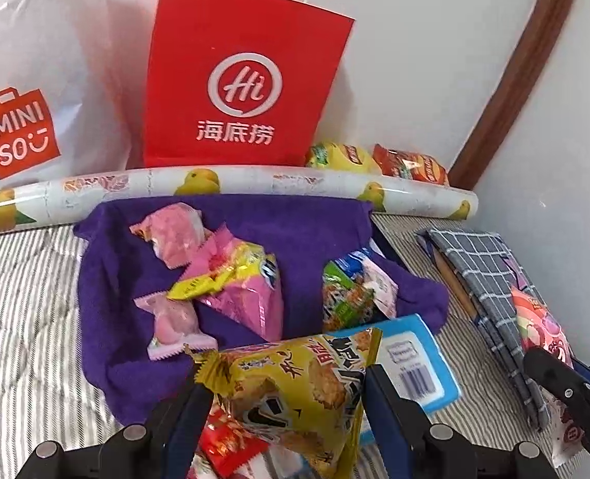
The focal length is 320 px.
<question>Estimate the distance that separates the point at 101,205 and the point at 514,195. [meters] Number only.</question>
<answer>0.783</answer>
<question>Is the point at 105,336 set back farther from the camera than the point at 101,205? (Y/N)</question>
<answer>N</answer>
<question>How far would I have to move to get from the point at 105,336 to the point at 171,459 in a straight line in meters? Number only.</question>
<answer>0.168</answer>
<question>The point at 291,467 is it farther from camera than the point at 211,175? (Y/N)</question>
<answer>N</answer>
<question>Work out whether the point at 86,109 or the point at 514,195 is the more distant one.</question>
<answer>point at 514,195</answer>
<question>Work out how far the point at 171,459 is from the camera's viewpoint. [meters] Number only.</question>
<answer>0.061</answer>
